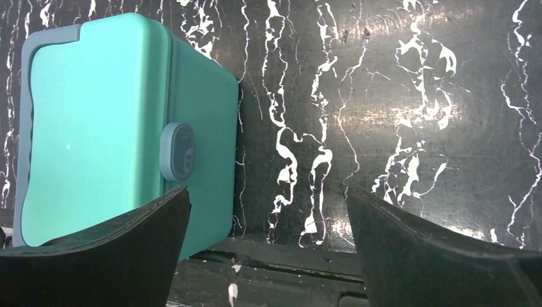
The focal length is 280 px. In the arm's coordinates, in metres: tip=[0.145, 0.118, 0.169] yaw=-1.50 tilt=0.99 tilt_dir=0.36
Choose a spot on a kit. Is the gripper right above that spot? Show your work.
Kit: at (108, 128)
Spot straight below the gripper: (327, 181)
Gap right in the image ~ -0.133 m
Gap up in the image ~ 0.044 m
Image right, in the arm's axes = (cos(yaw), sin(yaw)) = (cos(-1.50), sin(-1.50)) = (0.071, -0.997)
Image up, in the arm's axes = (-sin(yaw), cos(yaw)) = (0.997, 0.071)
Move = gap right * image right + gap up * image up = -0.133 * (0.071, -0.997) + 0.044 * (0.997, 0.071) = (0.034, 0.136) m
Goal = tip + move = (0.145, 0.118) + (0.034, 0.136) = (0.179, 0.254) m
Length of the move = sqrt(0.034**2 + 0.136**2) = 0.140 m
Lined up (within 0.02 m)? 0.140 >= 0.02, so no
